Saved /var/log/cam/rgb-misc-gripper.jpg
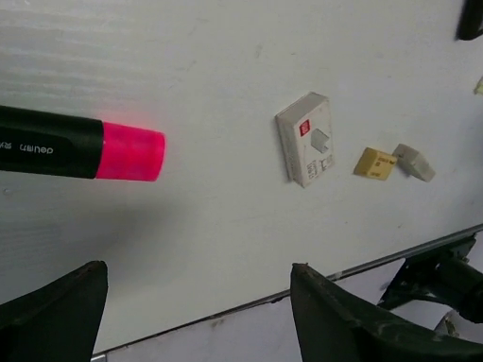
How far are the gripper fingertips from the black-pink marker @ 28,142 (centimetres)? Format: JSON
{"estimate_cm": 8.4}
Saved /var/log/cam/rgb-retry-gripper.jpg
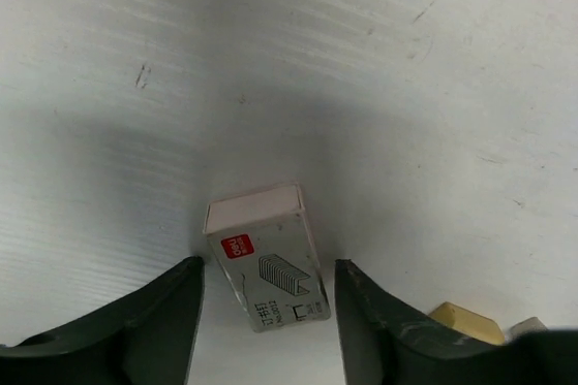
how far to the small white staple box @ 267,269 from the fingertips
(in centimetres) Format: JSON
{"estimate_cm": 1.8}
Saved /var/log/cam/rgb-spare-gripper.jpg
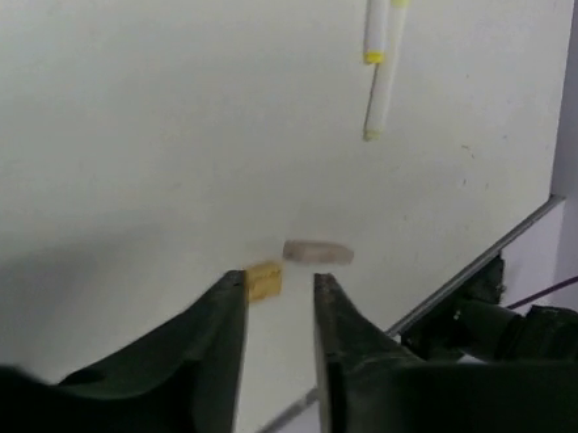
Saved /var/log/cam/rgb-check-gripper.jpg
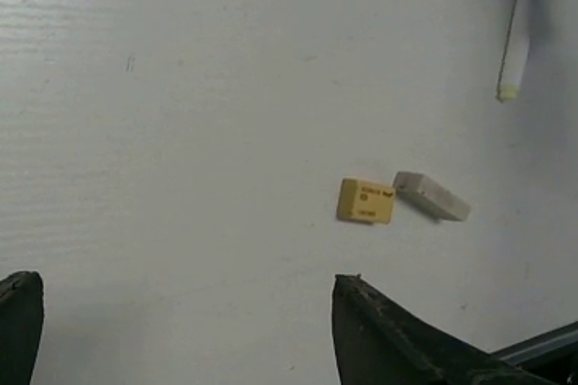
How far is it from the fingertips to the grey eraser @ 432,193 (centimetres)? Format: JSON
{"estimate_cm": 26.0}
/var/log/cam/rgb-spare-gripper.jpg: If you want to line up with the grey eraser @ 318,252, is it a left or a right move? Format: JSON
{"estimate": "right"}
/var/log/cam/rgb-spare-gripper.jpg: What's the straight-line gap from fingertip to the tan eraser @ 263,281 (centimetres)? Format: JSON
{"estimate_cm": 18.1}
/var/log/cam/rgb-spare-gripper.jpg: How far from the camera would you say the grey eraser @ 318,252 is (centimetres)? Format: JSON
{"estimate_cm": 35.3}
